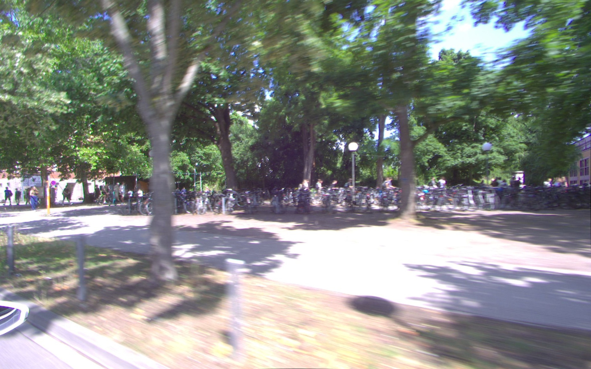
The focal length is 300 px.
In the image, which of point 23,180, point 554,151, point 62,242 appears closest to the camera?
point 62,242

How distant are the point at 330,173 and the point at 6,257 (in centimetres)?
3430

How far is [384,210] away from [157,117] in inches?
491

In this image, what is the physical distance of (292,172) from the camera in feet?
96.3

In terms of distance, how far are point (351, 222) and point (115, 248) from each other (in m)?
6.78

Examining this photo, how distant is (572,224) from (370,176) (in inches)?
1037

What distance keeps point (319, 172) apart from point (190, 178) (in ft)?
52.9

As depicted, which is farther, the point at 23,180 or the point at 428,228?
the point at 23,180

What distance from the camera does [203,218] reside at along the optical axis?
12560 millimetres

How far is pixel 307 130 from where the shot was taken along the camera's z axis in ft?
84.8

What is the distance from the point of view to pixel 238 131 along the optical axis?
30.2m

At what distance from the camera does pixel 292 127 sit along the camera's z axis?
96.1 ft

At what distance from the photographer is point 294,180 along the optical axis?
33827 millimetres

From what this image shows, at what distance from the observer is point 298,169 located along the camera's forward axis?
106 feet

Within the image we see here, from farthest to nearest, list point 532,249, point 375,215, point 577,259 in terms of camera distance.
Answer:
point 375,215 → point 532,249 → point 577,259

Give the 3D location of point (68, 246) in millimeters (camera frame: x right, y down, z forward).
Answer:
(-5418, 1294, 7191)

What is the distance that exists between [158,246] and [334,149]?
36398 millimetres

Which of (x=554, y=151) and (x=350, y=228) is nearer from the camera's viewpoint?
(x=350, y=228)

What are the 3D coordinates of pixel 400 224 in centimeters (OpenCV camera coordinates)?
(319, 99, 920)

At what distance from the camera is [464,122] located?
1010 centimetres

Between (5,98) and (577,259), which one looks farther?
(5,98)

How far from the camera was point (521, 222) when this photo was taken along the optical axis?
32.8 ft

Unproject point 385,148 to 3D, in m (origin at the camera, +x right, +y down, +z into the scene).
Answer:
(8.11, -3.56, 27.20)
